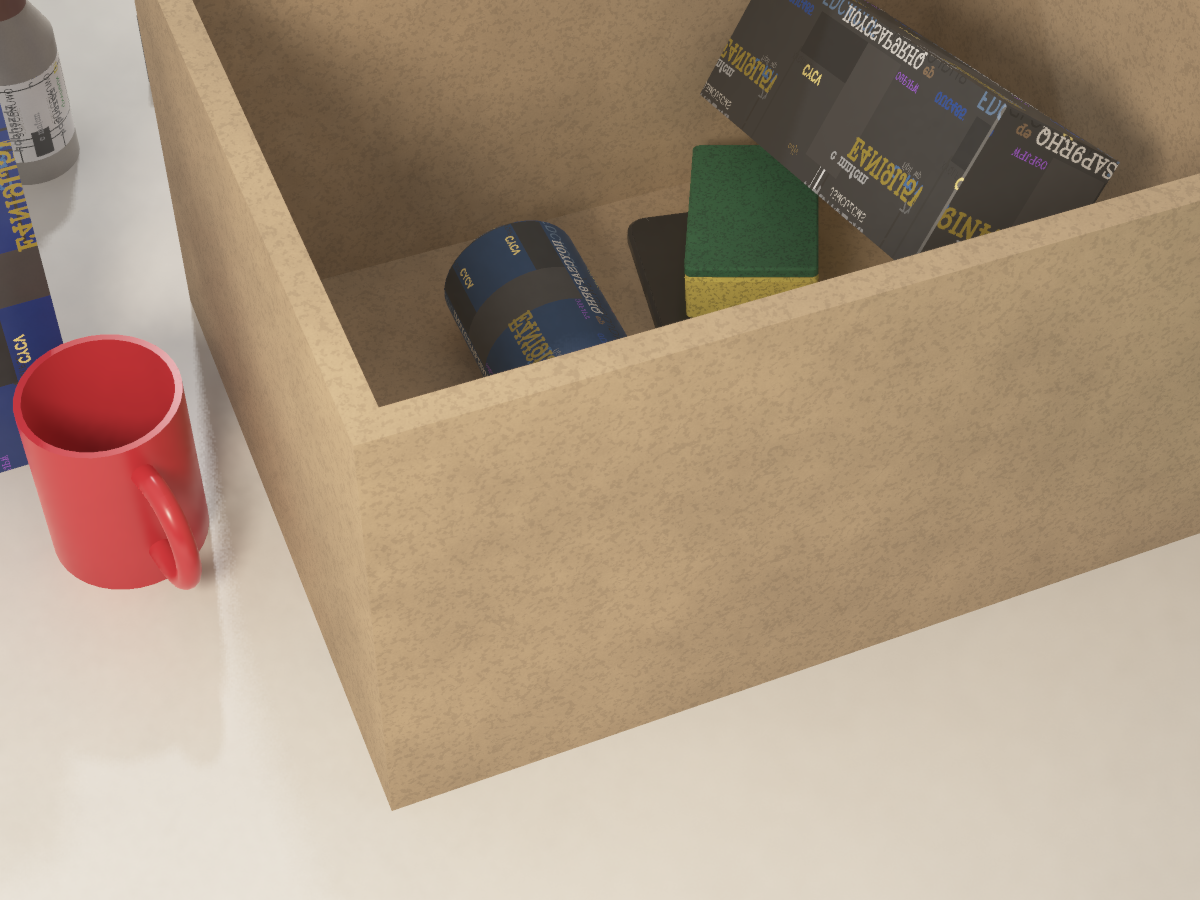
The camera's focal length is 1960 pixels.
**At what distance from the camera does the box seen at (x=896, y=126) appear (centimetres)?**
79.9 cm

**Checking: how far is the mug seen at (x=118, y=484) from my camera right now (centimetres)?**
78.0 cm

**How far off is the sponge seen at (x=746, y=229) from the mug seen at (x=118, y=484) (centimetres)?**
31.6 cm

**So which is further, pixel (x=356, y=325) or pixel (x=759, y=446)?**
Pixel (x=356, y=325)

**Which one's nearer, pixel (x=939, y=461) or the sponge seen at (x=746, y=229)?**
Pixel (x=939, y=461)

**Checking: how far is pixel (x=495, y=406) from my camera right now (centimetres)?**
61.2 cm

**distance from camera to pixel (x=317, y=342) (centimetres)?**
62.6 cm

